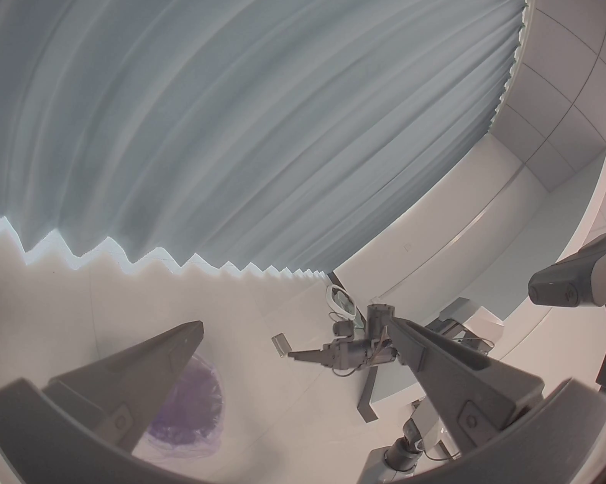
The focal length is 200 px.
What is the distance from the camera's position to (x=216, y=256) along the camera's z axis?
3.135 feet

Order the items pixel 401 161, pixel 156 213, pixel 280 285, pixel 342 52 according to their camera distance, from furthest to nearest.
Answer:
pixel 280 285 > pixel 401 161 > pixel 156 213 > pixel 342 52

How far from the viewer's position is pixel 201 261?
94.8cm

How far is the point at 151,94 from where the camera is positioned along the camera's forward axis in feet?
0.92

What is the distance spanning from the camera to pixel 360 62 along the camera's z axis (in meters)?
0.48

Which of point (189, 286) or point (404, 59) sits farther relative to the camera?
point (189, 286)

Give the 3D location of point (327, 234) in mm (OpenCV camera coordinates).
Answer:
(169, -50, 1390)

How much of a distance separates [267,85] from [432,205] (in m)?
2.24

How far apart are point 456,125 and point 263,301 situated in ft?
5.98

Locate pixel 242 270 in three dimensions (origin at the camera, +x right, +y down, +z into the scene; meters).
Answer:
(-0.366, 0.181, 1.182)

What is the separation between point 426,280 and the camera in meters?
2.00

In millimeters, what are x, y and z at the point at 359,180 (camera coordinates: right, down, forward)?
(309, -329, 1024)

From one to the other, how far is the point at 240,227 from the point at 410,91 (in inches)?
37.81

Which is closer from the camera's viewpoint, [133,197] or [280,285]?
[133,197]

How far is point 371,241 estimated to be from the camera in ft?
7.64

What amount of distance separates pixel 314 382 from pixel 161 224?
1.07 metres

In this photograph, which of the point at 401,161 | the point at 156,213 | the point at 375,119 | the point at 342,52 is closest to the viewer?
the point at 342,52

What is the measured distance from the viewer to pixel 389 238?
221.6 centimetres

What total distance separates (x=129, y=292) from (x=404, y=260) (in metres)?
2.36

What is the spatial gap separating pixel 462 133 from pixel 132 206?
2200mm

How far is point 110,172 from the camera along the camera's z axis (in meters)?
0.35

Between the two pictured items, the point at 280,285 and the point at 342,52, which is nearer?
the point at 342,52

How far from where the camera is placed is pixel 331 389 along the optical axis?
40.71 inches
